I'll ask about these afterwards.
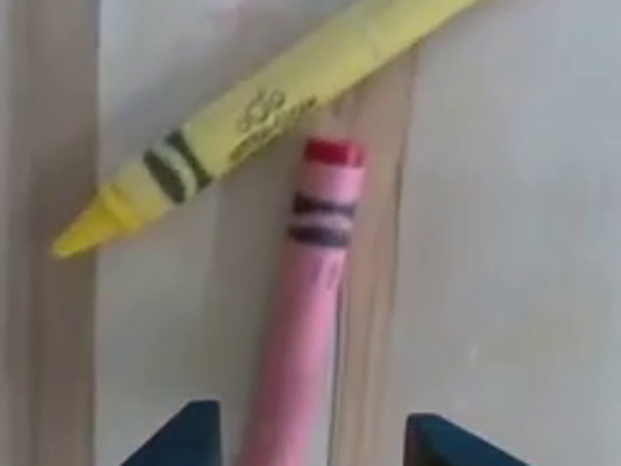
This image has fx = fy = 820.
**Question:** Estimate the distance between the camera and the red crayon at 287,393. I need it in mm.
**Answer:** 120

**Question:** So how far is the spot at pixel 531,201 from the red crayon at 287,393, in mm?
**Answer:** 45

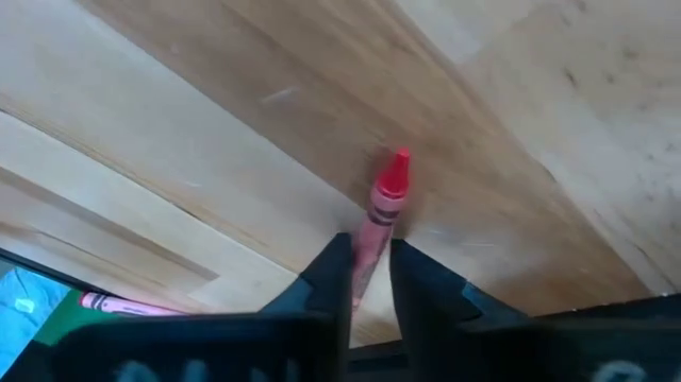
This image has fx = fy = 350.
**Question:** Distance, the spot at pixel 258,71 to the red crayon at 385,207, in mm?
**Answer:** 44

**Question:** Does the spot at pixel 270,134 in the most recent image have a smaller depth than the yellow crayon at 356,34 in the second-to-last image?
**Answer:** yes

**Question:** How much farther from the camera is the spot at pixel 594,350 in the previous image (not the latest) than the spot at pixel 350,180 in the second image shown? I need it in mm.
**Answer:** 38

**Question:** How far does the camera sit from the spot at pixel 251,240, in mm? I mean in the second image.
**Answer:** 120

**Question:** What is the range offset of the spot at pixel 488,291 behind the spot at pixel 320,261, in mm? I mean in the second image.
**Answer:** 33

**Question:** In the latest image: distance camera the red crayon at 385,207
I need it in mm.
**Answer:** 89

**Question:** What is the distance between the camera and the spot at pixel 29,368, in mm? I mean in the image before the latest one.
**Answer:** 120

